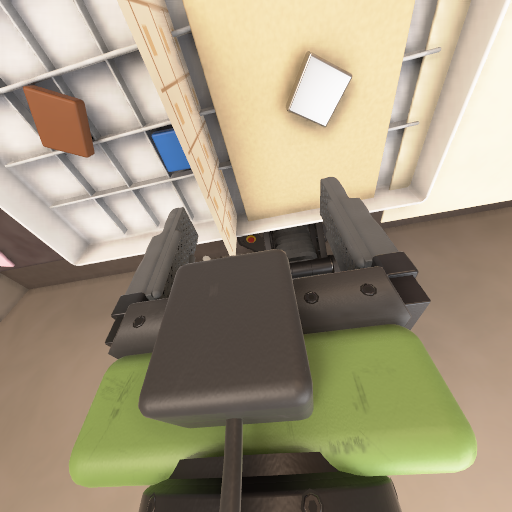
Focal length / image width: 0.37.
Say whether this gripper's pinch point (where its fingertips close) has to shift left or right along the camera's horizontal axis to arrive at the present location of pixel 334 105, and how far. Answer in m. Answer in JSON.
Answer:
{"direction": "right", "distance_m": 0.085}

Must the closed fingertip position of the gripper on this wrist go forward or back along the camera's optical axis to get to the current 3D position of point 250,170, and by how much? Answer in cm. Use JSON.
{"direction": "forward", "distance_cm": 13.7}

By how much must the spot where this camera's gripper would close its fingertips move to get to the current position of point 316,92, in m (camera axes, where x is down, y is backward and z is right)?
(-0.133, -0.062, 0.064)

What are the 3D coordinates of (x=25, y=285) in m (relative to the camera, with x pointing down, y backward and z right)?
(0.232, -1.668, -1.814)

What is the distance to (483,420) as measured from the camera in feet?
2.260

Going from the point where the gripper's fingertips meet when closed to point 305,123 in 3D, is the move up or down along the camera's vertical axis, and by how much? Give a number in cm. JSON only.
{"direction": "up", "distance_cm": 12.4}

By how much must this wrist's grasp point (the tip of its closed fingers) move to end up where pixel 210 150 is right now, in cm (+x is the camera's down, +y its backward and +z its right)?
(-10.1, -11.5, -5.6)

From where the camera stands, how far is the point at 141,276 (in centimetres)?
10.7

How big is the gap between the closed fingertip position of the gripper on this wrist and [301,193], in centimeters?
18.8

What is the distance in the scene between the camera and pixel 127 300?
0.096 metres

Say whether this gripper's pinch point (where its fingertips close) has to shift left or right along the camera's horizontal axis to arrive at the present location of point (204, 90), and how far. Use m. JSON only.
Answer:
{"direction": "left", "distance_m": 0.058}

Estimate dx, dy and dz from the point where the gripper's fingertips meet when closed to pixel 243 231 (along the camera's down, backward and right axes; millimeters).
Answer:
(-5, -183, -18)

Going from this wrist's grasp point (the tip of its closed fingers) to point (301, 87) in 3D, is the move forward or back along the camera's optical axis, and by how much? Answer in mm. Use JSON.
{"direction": "forward", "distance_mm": 59}

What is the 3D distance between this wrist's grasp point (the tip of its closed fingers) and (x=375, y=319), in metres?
0.114

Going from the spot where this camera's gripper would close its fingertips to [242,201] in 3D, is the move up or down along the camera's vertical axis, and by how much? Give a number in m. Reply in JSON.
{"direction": "up", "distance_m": 0.050}

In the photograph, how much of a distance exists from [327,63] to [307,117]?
0.045m

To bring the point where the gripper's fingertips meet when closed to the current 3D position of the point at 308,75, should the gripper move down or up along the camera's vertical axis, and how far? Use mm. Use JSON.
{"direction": "up", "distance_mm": 142}

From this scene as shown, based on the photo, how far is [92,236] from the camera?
40.0cm

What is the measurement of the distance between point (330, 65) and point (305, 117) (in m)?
0.046

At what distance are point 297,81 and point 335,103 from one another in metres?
0.046
